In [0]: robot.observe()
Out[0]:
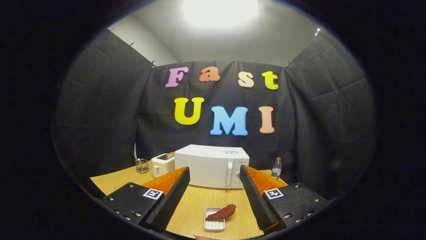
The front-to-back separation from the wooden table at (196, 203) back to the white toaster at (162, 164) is 18.1 centimeters.
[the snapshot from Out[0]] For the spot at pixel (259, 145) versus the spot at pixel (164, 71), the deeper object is the spot at pixel (164, 71).
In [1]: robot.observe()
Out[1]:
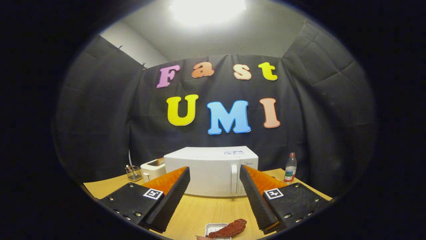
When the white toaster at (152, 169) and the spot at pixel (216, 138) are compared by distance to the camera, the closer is the white toaster at (152, 169).
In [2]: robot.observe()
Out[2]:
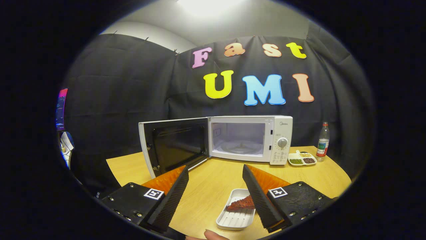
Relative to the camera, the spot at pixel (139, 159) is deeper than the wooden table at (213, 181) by 18.1 centimeters.
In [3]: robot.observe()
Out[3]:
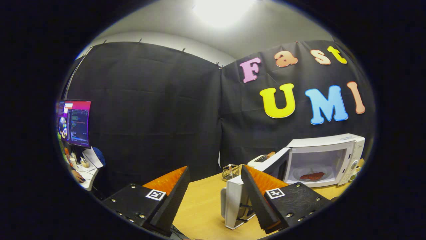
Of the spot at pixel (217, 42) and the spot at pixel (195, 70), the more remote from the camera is the spot at pixel (217, 42).
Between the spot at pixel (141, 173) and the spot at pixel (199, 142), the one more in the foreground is the spot at pixel (141, 173).
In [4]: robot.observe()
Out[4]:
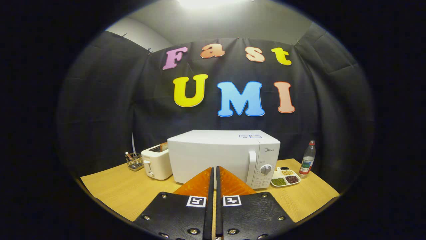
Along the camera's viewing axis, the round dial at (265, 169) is 30.8 centimeters out.
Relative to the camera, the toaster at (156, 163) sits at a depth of 37.7 centimeters.
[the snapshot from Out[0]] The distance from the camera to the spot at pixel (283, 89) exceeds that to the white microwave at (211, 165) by 48.5 centimeters.
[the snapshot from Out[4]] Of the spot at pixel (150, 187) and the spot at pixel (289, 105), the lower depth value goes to the spot at pixel (150, 187).
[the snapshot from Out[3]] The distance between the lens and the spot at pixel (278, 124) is 74.3 centimeters.
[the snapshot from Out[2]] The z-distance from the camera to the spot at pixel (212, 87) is 97.1 centimeters.
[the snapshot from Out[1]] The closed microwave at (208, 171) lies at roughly 38.9 centimeters from the camera.
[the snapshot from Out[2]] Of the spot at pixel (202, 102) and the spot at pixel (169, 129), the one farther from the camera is the spot at pixel (202, 102).
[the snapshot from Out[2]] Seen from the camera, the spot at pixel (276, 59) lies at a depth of 72.2 centimeters.
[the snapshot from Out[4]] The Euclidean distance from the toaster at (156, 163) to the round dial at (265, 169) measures 41.8 centimeters.
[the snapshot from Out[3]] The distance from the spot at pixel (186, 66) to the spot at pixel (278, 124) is 104.5 centimeters.
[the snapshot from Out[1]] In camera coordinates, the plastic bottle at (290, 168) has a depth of 40.2 centimeters.
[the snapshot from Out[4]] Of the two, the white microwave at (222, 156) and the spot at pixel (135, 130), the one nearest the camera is the white microwave at (222, 156).
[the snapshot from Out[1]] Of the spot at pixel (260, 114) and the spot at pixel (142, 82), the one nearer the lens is the spot at pixel (260, 114).
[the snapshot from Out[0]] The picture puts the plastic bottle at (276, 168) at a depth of 53.6 centimeters.
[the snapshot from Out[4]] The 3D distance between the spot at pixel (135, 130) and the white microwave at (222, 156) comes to 95.0 centimeters.
